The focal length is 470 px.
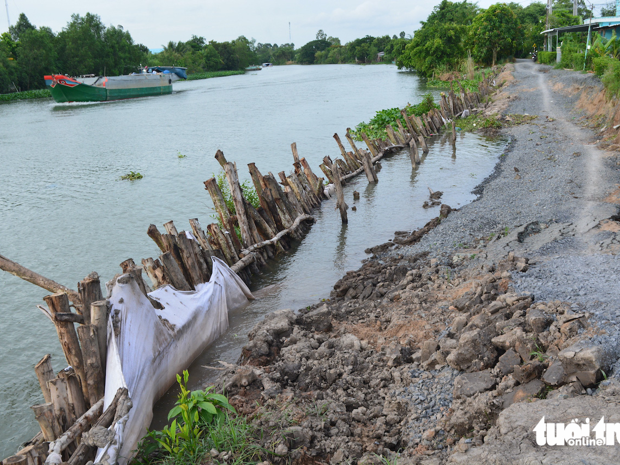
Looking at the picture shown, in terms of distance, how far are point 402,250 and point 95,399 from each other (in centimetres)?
726

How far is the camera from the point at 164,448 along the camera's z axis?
16.0 feet

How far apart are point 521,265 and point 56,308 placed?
6408 millimetres

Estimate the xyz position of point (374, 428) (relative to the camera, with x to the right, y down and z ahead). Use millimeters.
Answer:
(675, 2057, 4928)

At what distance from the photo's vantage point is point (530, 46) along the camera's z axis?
206 ft

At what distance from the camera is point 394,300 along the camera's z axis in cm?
796

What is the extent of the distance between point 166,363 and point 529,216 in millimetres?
8500

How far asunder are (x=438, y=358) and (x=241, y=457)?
2575mm

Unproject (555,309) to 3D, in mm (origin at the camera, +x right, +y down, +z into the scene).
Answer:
(2884, 904, 5544)

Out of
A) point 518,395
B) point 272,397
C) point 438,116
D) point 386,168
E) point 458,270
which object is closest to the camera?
point 518,395

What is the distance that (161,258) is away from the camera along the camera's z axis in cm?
751

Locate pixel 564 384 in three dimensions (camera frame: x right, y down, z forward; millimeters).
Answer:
(2394, 1431, 4435)

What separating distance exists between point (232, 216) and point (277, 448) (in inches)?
274

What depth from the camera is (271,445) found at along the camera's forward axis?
4.54 m

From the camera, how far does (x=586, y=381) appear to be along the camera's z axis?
4.36 metres

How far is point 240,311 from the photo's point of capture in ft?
29.1

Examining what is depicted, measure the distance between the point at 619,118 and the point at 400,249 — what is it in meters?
13.0

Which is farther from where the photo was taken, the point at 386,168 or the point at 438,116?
the point at 438,116

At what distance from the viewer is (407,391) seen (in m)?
5.38

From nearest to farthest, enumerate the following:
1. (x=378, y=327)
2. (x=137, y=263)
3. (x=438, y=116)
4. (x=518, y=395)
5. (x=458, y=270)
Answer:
(x=518, y=395)
(x=378, y=327)
(x=458, y=270)
(x=137, y=263)
(x=438, y=116)

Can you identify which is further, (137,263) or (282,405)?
(137,263)

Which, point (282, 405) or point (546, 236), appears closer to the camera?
point (282, 405)

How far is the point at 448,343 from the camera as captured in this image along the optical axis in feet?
18.8
